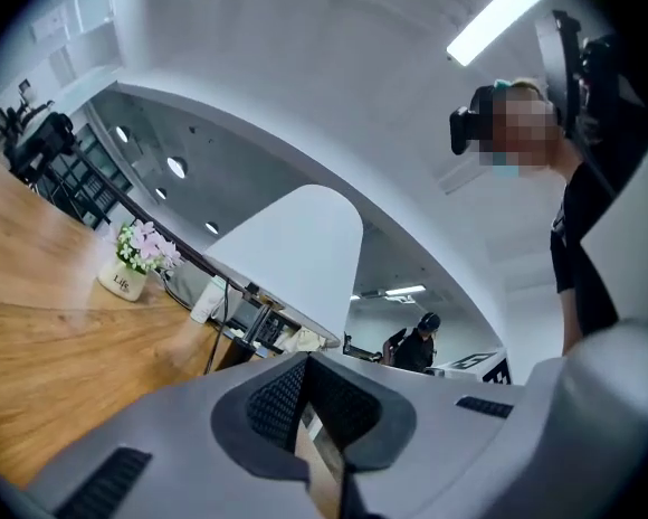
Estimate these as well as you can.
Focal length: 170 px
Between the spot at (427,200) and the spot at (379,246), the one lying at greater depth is the spot at (379,246).
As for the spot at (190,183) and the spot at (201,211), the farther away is the spot at (201,211).
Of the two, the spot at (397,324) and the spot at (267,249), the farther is the spot at (397,324).
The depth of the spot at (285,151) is 4.3 ft.
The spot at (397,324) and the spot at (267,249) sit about 20.6 ft from each other.
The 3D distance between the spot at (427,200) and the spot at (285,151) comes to 5.7 ft.
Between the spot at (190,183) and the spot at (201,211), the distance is 3.4 ft.
